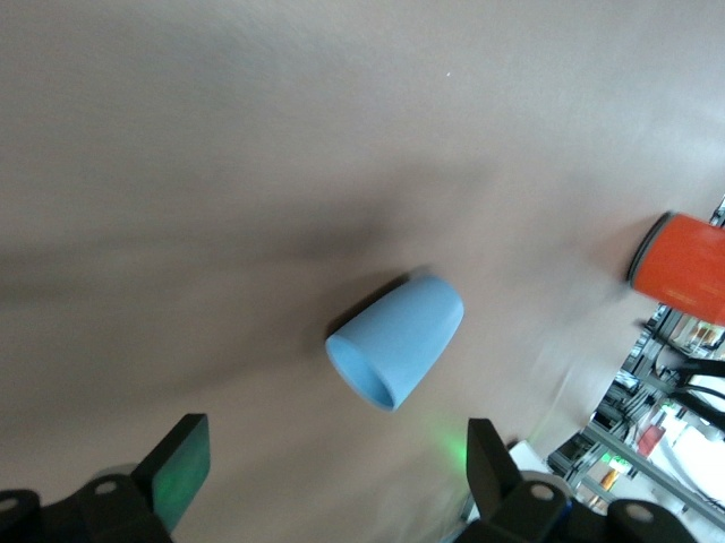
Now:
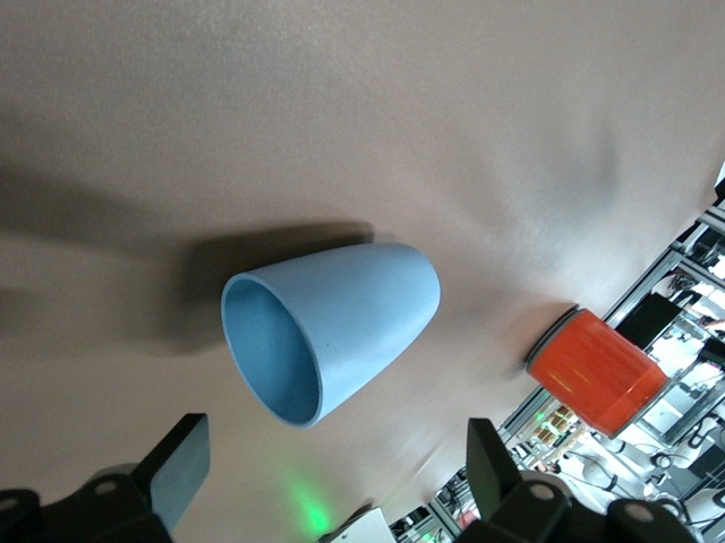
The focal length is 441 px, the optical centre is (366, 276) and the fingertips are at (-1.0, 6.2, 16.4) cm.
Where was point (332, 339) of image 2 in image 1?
[390, 358]
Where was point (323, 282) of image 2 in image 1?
[379, 325]
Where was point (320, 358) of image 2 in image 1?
[385, 373]
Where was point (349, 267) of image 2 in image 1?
[394, 307]
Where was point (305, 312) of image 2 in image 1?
[370, 349]
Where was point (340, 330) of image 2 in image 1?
[393, 352]
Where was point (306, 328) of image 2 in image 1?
[373, 358]
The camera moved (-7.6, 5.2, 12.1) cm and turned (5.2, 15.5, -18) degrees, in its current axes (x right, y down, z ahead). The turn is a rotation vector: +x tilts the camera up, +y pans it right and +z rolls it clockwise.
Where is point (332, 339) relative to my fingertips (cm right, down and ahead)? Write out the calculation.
Match in image 1: (390, 358)
Lens distortion: small
With the camera's turn undone = (390, 358) rotated by (-5.2, -15.5, 18) degrees = (235, 387)
Shift in x = 235 − 332 = -97 px
Pixels from centre = 235 − 366 = -131 px
Depth = (focal length × move right − pixels from centre × move ahead) / shift = (441 × (-7.6) − (-131) × 12.1) / (-97) = (-3351.6 − (-1585.1)) / (-97) = -1766.5 / (-97) = 18.2 cm
Right of the camera = (x − centre x) × depth / focal length = (332 − 366) × 18.2 / 441 = -1.4 cm
Down from the camera = (y − centre y) × depth / focal length = (339 − 276) × 18.2 / 441 = 2.6 cm
From the fingertips = (right, down, depth) − fingertips = (-1.4, 2.6, 18.2) − (-1.0, 6.2, 16.4) = (-0.4, -3.6, 1.8) cm
Would the fingertips close on that exact spot? no
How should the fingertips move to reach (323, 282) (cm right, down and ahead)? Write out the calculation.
Match in image 1: (379, 325)
Lens distortion: small
With the camera's turn undone = (379, 325) rotated by (-5.2, -15.5, 18) degrees = (235, 350)
Shift in x = 235 − 323 = -88 px
Pixels from centre = 235 − 366 = -131 px
Depth = (focal length × move right − pixels from centre × move ahead) / shift = (441 × (-7.6) − (-131) × 12.1) / (-88) = (-3351.6 − (-1585.1)) / (-88) = -1766.5 / (-88) = 20.1 cm
Right of the camera = (x − centre x) × depth / focal length = (323 − 366) × 20.1 / 441 = -2.0 cm
Down from the camera = (y − centre y) × depth / focal length = (282 − 276) × 20.1 / 441 = 0.3 cm
From the fingertips = (right, down, depth) − fingertips = (-2.0, 0.3, 20.1) − (-1.0, 6.2, 16.4) = (-1.0, -5.9, 3.7) cm
Would the fingertips close on that exact spot? no
